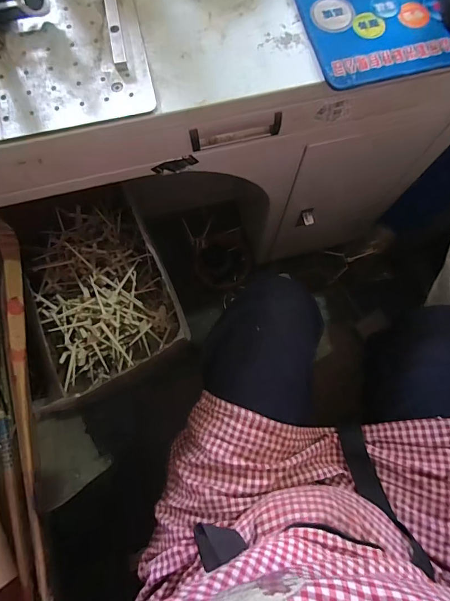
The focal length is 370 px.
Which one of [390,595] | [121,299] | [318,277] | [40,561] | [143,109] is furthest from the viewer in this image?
[318,277]

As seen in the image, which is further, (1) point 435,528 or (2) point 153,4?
(1) point 435,528

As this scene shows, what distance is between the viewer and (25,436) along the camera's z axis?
530 millimetres

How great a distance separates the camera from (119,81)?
0.369 m

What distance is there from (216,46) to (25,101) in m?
0.206

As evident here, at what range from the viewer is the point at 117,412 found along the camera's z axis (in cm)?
93.3

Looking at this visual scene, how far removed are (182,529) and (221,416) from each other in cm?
14.2

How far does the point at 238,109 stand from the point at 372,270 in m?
0.810

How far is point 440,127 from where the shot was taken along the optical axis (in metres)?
0.543

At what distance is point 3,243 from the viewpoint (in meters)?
0.576

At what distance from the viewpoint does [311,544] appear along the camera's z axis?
0.365 meters

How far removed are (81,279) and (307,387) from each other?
49.9 cm

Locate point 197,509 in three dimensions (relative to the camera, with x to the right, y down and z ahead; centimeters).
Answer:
(-3.2, 25.0, 47.0)

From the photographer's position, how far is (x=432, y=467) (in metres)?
0.458

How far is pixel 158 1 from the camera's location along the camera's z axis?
395 millimetres

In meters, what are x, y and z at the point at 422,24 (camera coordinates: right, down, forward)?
(0.220, -0.307, 0.383)

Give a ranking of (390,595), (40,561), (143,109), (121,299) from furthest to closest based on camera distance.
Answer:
(121,299)
(40,561)
(143,109)
(390,595)

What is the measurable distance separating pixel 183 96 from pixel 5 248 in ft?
1.259

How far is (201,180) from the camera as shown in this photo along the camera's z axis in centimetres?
100.8

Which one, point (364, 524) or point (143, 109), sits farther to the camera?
point (364, 524)

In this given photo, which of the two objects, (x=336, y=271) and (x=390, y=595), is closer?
(x=390, y=595)

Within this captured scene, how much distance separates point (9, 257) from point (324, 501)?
553 mm

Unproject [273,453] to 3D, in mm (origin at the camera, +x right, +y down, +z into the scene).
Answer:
(60, 184, 465)
